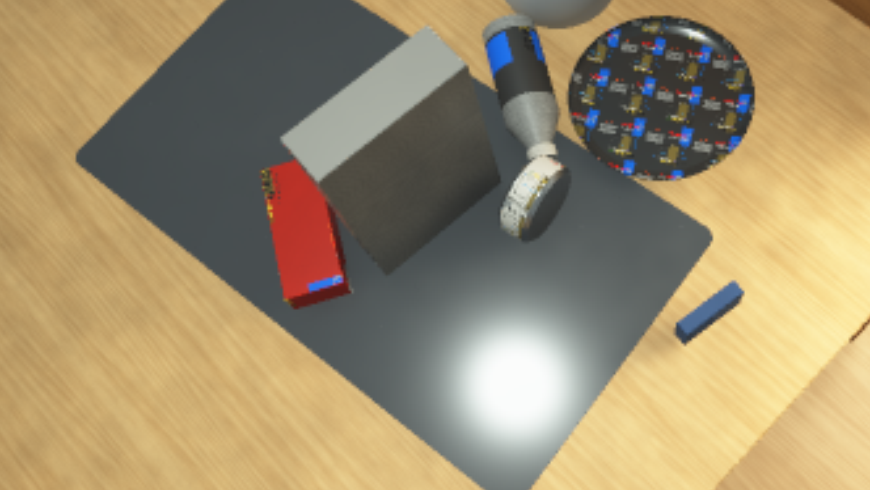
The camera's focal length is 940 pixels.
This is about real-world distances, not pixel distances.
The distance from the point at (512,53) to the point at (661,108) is 16.9 cm.
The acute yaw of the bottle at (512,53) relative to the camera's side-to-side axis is 79 degrees.
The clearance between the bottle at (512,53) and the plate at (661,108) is 1.3 cm.
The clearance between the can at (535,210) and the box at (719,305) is 16.4 cm.
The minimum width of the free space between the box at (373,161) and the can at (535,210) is 3.6 cm.
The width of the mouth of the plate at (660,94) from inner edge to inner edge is 19.4 cm.
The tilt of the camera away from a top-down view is 23 degrees.
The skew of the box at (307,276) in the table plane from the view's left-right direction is 76 degrees.
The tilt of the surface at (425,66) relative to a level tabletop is 0 degrees.
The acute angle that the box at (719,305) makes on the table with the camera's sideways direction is 34 degrees.
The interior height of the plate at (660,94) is 1.2 cm.
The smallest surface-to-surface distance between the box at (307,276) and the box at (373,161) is 1.5 cm.
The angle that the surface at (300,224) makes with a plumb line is 90 degrees.
